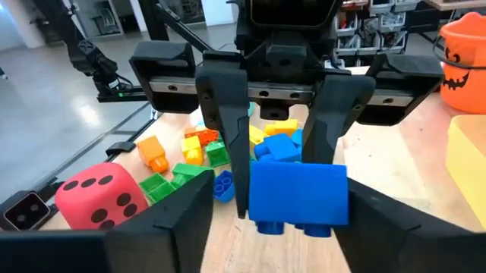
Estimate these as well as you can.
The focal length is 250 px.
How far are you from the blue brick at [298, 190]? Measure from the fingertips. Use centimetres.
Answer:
It measures 2.6 cm.
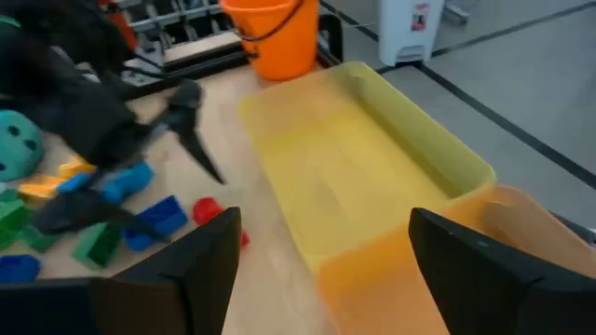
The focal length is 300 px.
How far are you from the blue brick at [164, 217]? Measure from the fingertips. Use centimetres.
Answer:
It measures 26.8 cm.
